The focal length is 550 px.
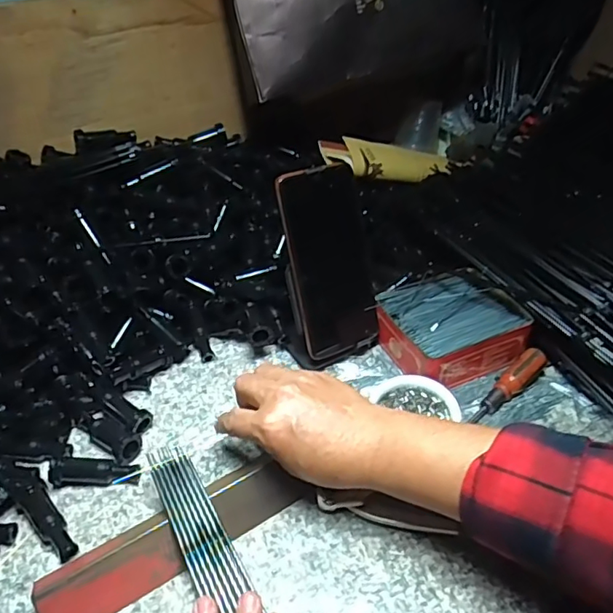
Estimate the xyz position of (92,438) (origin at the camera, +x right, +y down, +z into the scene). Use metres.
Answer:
(-0.180, 0.112, 0.463)

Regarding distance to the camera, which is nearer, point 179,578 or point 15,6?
point 179,578

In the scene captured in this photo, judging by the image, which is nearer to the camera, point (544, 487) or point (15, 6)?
point (544, 487)

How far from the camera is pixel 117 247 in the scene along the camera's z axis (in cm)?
55.8

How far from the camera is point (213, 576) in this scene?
1.179 feet

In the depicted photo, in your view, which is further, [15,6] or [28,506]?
[15,6]

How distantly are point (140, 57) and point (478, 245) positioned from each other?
0.439 metres

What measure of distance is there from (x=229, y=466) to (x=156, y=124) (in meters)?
0.438

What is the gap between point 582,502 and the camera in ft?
0.939

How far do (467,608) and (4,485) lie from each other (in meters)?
0.342

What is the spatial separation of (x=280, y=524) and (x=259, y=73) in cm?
44.5

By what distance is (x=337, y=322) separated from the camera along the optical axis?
0.509 metres

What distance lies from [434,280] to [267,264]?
0.174 meters

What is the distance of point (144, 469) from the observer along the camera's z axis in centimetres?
43.5

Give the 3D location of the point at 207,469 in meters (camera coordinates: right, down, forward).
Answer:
(-0.079, 0.131, 0.441)

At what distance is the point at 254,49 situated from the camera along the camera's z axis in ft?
1.873

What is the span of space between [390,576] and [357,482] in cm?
7.3

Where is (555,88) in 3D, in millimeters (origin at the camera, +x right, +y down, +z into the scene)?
(362, -316, 794)

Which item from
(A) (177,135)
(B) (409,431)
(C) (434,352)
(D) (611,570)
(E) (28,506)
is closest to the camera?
(D) (611,570)

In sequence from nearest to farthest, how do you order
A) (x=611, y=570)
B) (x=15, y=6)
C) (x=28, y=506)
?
(x=611, y=570) < (x=28, y=506) < (x=15, y=6)

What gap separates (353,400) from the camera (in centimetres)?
38.2

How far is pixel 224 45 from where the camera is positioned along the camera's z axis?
652mm

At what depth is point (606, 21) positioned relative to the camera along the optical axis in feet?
2.515
